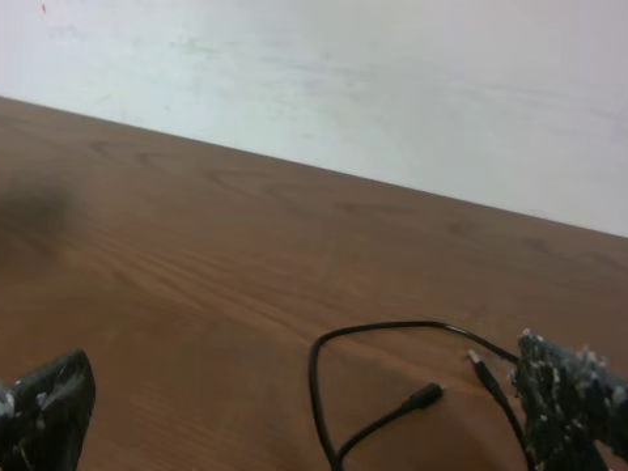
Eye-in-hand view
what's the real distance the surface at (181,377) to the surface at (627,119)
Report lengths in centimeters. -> About 55 cm, straight-line.
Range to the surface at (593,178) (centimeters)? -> The surface at (593,178) sits about 54 cm away.
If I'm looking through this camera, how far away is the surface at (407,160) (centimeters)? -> I'd estimate 60 cm.
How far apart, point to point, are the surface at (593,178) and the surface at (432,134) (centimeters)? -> I get 20 cm.
